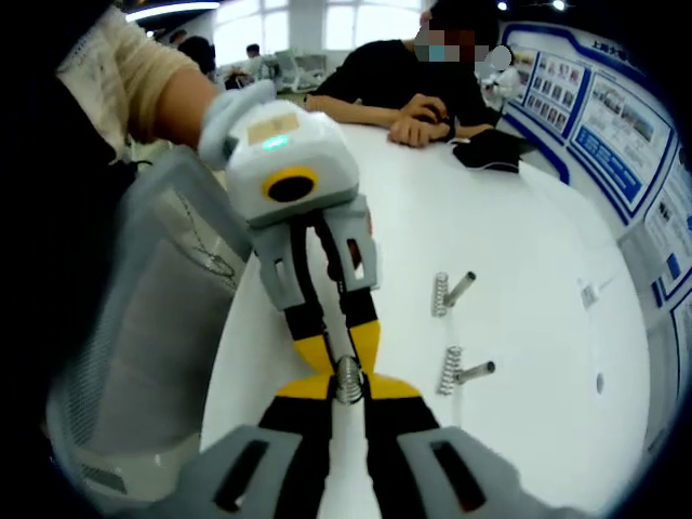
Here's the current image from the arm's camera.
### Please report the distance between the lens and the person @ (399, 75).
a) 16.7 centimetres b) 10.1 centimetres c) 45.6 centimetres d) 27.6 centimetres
c) 45.6 centimetres

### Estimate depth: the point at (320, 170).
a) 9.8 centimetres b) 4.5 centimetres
a) 9.8 centimetres

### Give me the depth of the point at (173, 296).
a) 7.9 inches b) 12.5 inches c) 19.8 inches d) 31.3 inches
a) 7.9 inches

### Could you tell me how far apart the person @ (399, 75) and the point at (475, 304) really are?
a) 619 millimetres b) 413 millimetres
a) 619 millimetres

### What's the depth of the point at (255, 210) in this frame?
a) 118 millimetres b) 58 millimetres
a) 118 millimetres

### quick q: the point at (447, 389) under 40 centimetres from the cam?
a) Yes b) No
a) Yes

